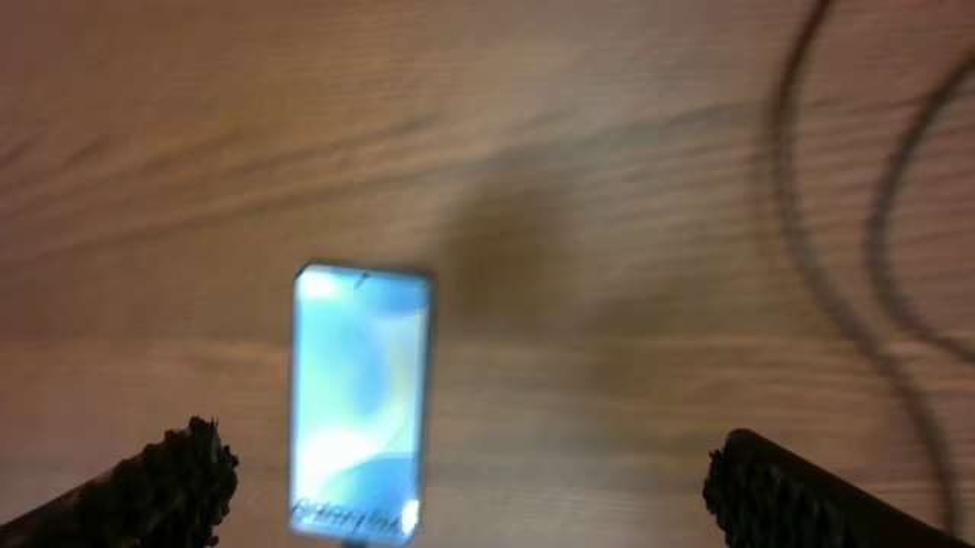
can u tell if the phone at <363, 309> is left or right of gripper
Pretty sure it's left.

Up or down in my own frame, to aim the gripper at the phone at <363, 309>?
The gripper should go down.

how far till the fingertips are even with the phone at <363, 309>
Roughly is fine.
0.16 m forward.

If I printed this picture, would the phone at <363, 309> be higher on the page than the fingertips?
Yes.

